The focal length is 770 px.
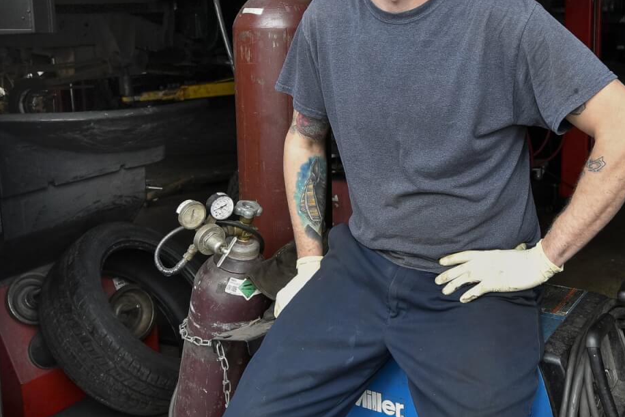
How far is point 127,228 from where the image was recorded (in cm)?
262

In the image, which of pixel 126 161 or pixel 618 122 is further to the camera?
pixel 126 161

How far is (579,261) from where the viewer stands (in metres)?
3.46

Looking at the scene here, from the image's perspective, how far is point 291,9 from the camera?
6.48 ft

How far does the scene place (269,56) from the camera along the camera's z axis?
199 centimetres

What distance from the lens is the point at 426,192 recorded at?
55.4 inches

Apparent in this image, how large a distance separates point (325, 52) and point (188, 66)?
11.7 ft

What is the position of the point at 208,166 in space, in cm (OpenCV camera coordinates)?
(-70, -30, 557)

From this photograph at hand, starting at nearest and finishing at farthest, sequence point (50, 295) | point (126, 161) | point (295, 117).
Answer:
point (295, 117) < point (50, 295) < point (126, 161)

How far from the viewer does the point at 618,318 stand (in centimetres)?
146

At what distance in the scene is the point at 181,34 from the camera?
16.4 ft

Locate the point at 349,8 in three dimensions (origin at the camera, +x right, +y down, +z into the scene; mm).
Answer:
(74, -396, 1500)

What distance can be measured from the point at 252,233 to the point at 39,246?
1462mm

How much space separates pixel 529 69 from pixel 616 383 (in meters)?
0.60

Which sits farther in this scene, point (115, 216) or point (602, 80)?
point (115, 216)

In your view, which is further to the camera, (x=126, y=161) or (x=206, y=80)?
(x=206, y=80)

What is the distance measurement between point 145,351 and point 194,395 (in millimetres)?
663

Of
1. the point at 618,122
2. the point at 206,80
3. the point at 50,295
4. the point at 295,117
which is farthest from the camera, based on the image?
the point at 206,80

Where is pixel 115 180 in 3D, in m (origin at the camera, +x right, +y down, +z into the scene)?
(-0.72, -0.12, 3.09)

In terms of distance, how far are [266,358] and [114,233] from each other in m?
1.26

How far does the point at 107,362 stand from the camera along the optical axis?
7.75 feet

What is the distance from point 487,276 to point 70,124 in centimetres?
185

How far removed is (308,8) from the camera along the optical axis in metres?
1.60
